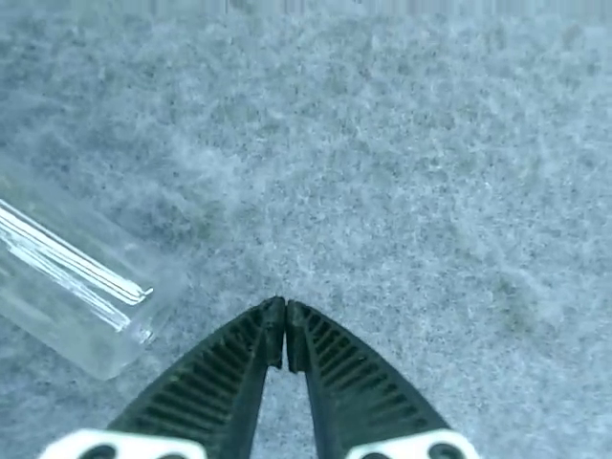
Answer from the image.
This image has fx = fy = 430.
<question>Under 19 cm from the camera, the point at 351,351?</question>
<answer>yes</answer>
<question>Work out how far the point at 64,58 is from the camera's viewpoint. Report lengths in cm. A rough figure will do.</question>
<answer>Depth: 17 cm.</answer>
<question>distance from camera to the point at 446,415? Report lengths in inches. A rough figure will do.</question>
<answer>Roughly 6 in from the viewpoint.</answer>
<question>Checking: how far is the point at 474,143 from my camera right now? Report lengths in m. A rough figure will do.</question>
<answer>I'd estimate 0.17 m.</answer>
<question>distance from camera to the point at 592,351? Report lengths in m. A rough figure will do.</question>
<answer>I'd estimate 0.17 m.</answer>
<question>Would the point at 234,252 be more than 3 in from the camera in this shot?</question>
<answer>yes</answer>
